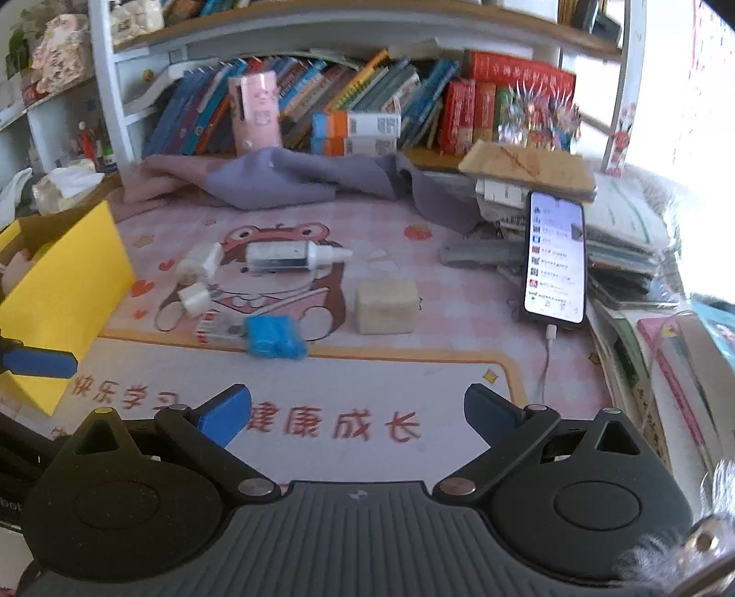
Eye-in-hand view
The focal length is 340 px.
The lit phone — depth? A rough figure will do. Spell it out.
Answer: Thirty-two centimetres.
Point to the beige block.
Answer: x=387, y=306
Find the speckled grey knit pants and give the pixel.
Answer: Not visible.
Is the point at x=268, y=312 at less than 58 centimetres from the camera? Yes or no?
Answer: Yes.
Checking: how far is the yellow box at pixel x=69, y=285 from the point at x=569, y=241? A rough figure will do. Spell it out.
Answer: Fifty-three centimetres.
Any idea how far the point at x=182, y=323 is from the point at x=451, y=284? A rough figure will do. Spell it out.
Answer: Twenty-nine centimetres.
